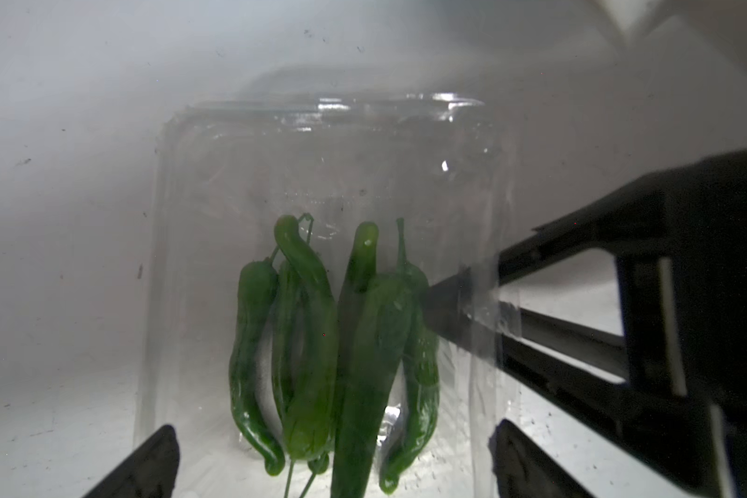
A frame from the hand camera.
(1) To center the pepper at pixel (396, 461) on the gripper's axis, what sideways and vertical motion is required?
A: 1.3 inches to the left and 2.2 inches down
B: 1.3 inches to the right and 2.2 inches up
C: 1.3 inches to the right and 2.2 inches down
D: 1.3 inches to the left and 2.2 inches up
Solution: C
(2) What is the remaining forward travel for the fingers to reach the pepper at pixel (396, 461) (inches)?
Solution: 1.2 inches
